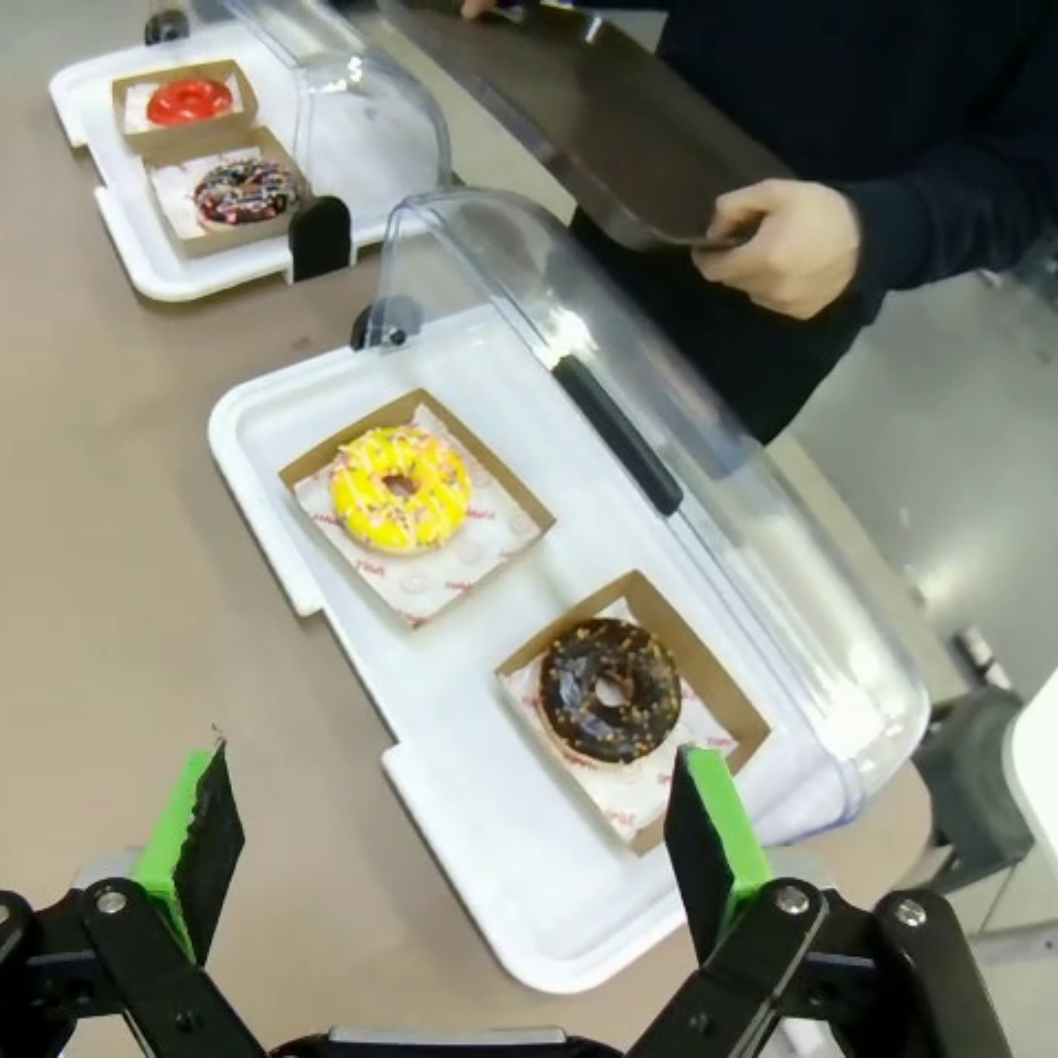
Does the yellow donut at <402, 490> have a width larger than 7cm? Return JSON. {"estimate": true}
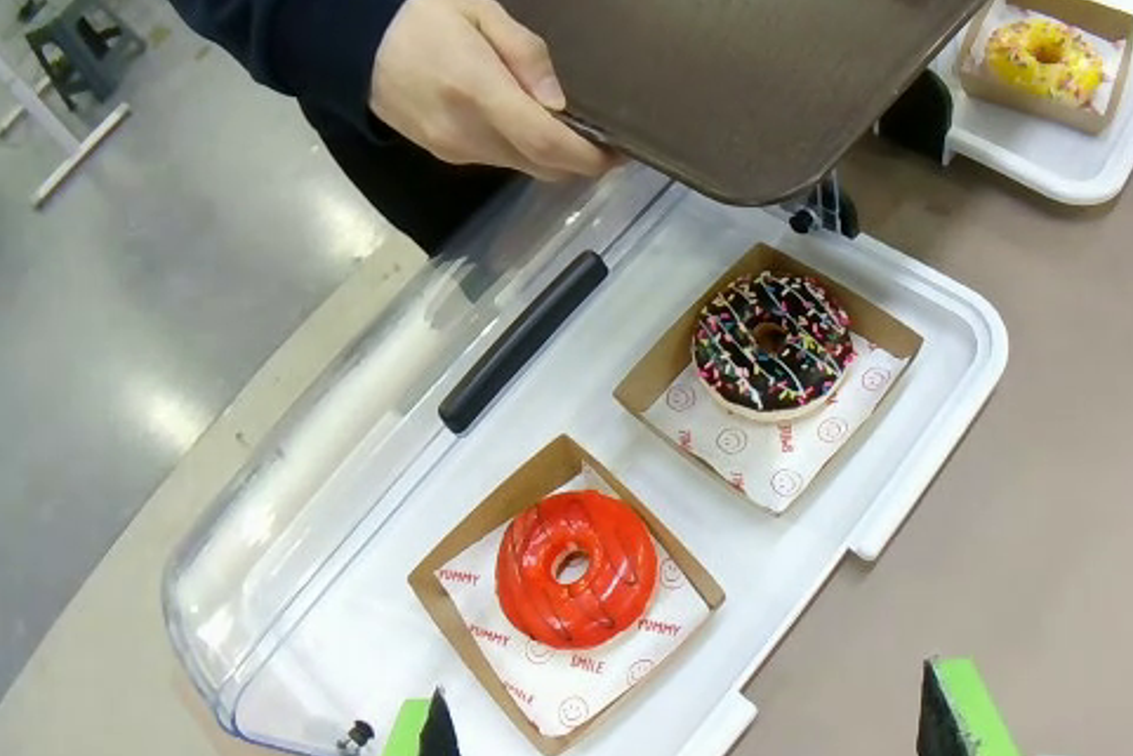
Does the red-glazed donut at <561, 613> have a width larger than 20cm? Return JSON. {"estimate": false}
